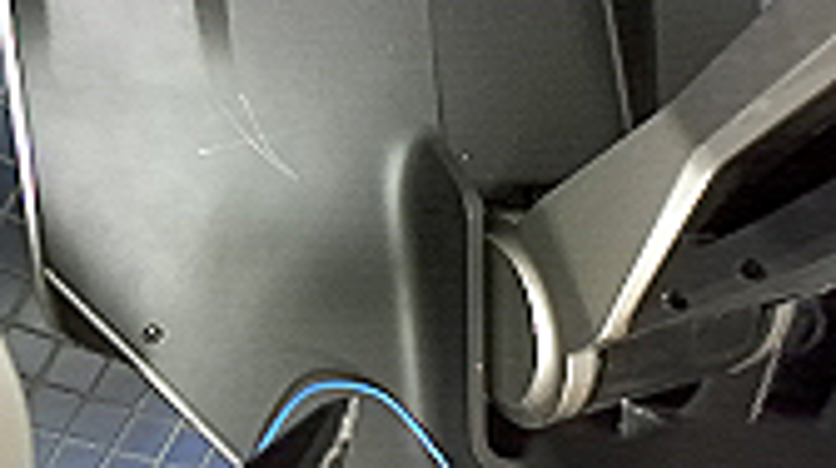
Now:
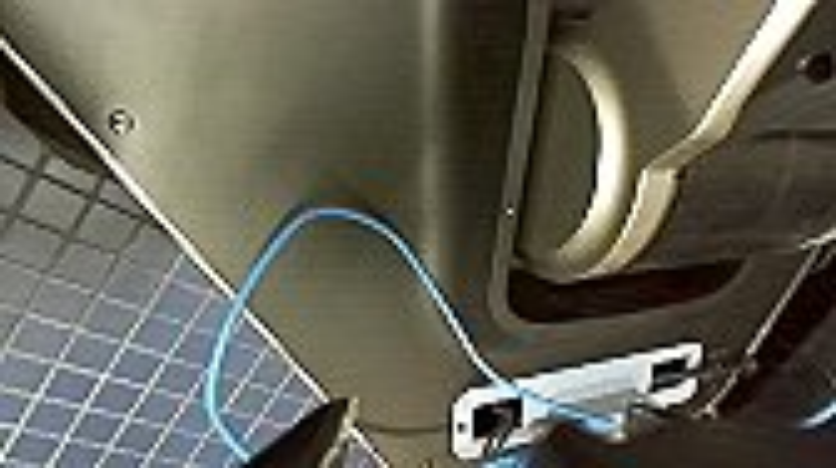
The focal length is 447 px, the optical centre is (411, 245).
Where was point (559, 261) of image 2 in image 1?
[523, 409]
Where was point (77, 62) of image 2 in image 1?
[121, 295]
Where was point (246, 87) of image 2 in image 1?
[252, 293]
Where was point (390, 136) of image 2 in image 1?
[371, 313]
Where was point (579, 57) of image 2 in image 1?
[514, 250]
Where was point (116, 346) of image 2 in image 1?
out of view
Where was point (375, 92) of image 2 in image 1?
[356, 281]
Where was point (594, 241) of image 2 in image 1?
[545, 397]
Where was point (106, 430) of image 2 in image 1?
out of view
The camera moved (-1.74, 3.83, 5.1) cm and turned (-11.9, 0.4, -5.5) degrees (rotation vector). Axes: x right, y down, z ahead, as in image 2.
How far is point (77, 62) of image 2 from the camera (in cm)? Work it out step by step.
In image 1: (121, 295)
Lens distortion: small
Without the rotation = (121, 295) rotated by (11.9, -0.4, 5.5) degrees = (116, 173)
Shift in y = 173 - 62 = 111 px
Pixels from centre = 173 - 245 = -72 px
Depth = (focal length * move down - pixels from centre * move ahead) / shift = (447 * 3.83 - (-72) * 5.1) / 111 = (1712.01 - (-367.2)) / 111 = 2079.21 / 111 = 18.7 cm
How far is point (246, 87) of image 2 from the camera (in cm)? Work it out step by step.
In image 1: (252, 293)
Lens distortion: small
Without the rotation = (252, 293) rotated by (11.9, -0.4, 5.5) degrees = (249, 184)
Shift in y = 184 - 87 = 97 px
Pixels from centre = 184 - 245 = -61 px
Depth = (focal length * move down - pixels from centre * move ahead) / shift = (447 * 3.83 - (-61) * 5.1) / 97 = (1712.01 - (-311.1)) / 97 = 2023.11 / 97 = 20.9 cm
